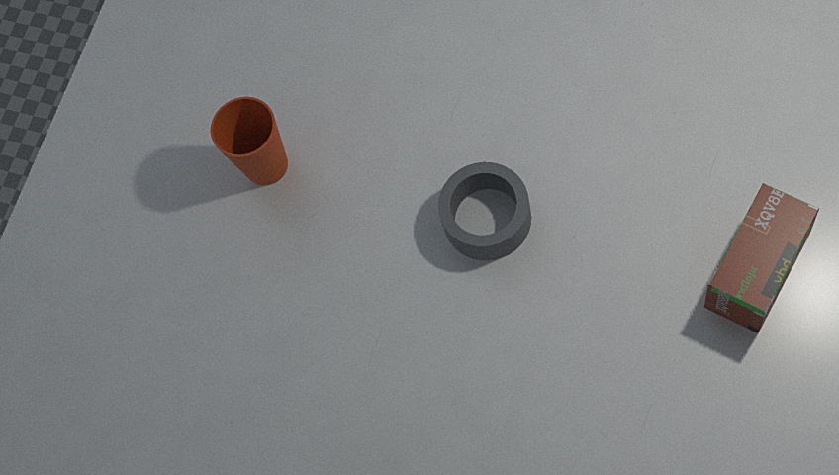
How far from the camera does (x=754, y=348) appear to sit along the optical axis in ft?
4.74

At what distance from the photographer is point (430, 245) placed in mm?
1541

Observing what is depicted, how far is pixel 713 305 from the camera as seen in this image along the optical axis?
1444mm

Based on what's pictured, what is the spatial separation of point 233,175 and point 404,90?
0.763 feet

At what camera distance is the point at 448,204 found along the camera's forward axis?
1.50 metres

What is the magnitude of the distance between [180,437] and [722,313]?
0.62 metres

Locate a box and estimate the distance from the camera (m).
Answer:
(760, 257), 1.398 m

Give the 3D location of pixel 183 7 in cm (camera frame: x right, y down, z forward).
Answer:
(-30.5, -29.7, 170.6)

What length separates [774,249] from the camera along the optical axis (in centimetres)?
139.9

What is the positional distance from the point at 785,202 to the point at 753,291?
10.7 cm

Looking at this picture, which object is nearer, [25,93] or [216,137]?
[216,137]

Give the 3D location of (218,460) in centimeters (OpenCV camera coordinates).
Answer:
(-22.7, 25.1, 148.6)

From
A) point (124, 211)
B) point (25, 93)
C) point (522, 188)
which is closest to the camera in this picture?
point (522, 188)

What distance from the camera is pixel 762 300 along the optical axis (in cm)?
138.1

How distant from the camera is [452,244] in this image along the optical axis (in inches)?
60.27

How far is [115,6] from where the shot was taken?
67.78 inches

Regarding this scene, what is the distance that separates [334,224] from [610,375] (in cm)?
37.1

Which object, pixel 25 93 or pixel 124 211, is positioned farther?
pixel 25 93
